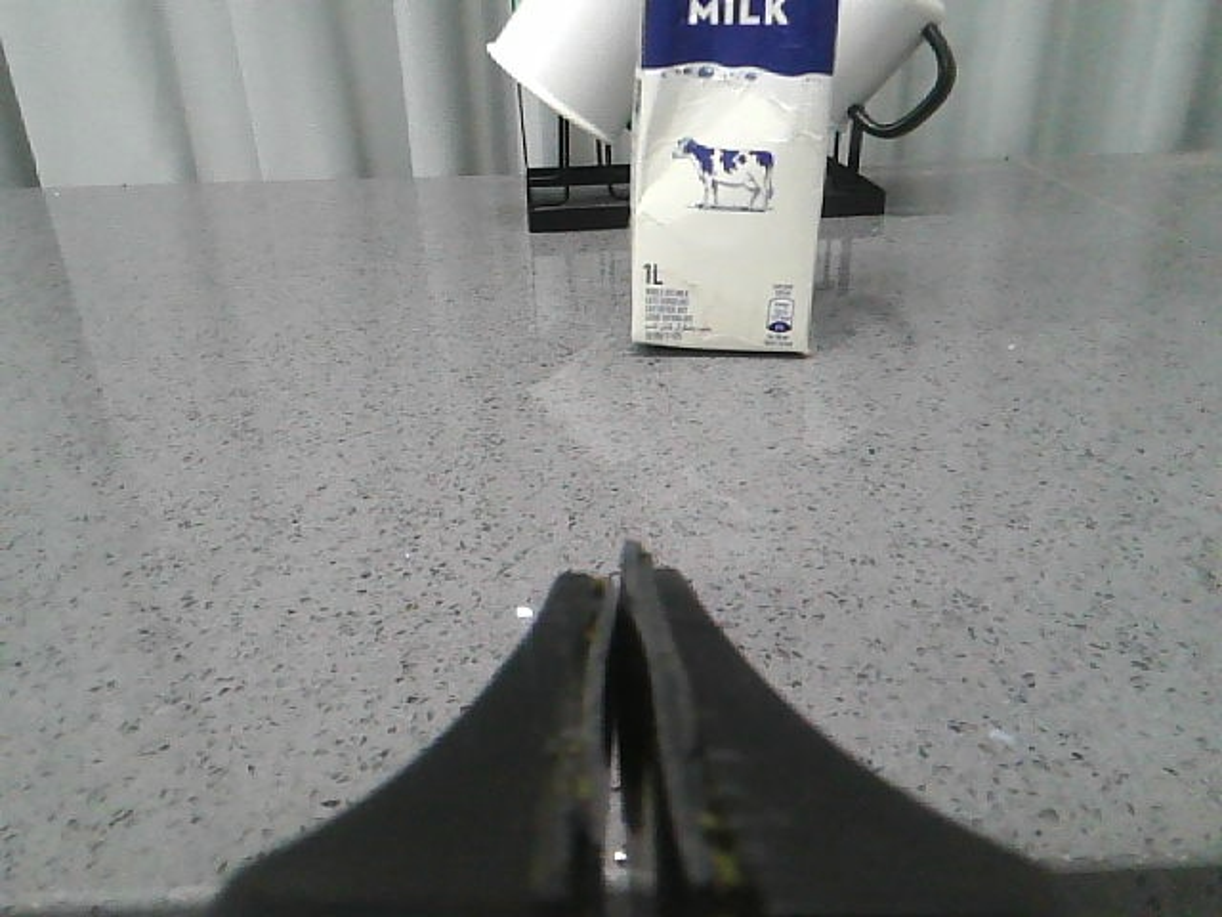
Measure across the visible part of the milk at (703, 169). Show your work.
Real span ≈ 7.1 cm
Edge pixels: (632, 164), (821, 178)
Span in the image = sqrt((821 - 632)^2 + (178 - 164)^2) = 190 px
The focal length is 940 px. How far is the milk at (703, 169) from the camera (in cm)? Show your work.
Depth = focal length * real span / span in the image = 940 * 7.1 / 190 = 35.1 cm
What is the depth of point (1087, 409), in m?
0.339
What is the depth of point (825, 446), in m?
0.320
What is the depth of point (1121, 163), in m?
0.717
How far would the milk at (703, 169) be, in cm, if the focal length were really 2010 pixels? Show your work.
Depth = focal length * real span / span in the image = 2010 * 7.1 / 190 = 75.1 cm
